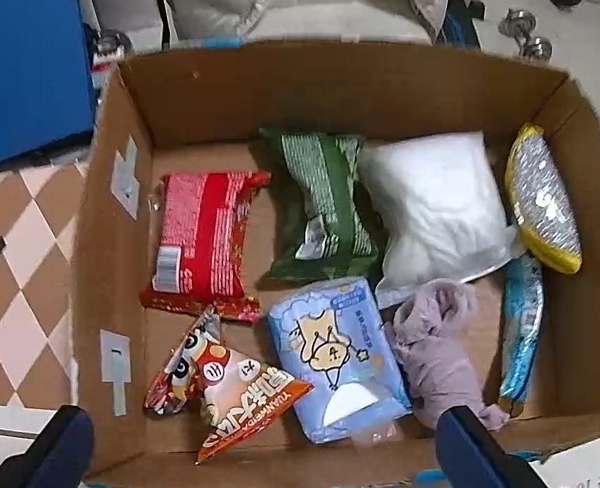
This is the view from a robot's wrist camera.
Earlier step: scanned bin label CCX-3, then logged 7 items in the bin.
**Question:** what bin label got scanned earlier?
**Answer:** The scanned bin label was CCX-3.

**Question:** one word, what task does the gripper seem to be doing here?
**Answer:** Picking

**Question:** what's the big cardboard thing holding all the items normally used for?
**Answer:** It's normally used for storing or shipping things.

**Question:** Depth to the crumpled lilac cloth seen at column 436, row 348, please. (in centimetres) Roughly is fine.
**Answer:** Around 25 centimeters.

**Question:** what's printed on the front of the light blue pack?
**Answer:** It has a yellow cartoon animal character on it.

